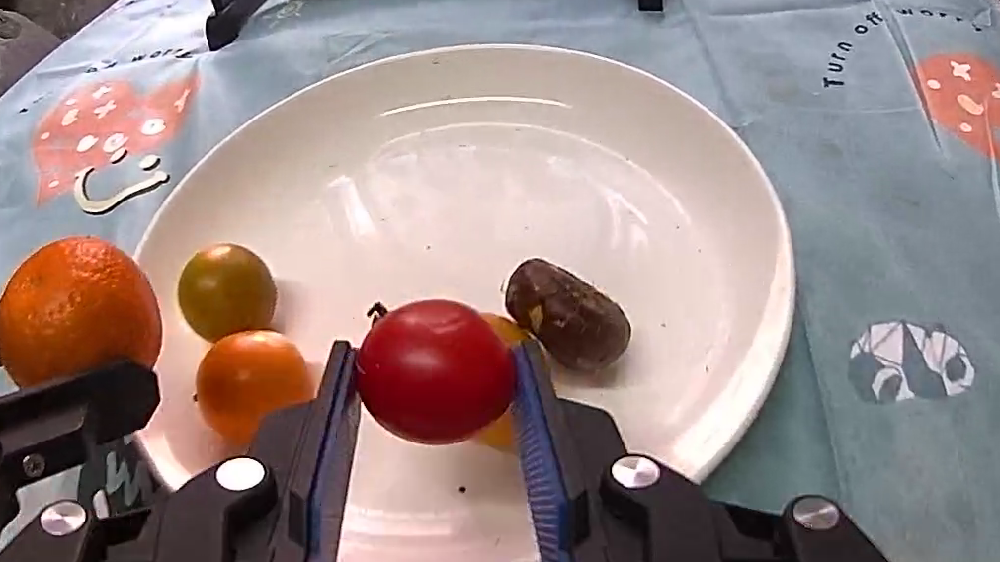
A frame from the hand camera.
- Which way, left or right, should you tell someone standing in front of the camera and facing it to turn so the green-yellow fruit at pixel (226,289) is straight ahead?
- right
- Looking from the camera, where would a wedge on the dark date stop it from drifting sideways into the small orange fruit at pixel (253,383), right or left?
- left
- At a constant speed, which of the red tomato at pixel (436,371) or the small orange fruit at pixel (253,383) would the camera reach sooner if heading straight for it?
- the red tomato
- Hauling the small orange fruit at pixel (253,383) over to the dark date, which side of the small orange fruit at pixel (253,383) is the leading side, left or right?
- right
- Suppose the green-yellow fruit at pixel (226,289) gets nudged to the right in the picture; would it end up more centred?
- yes
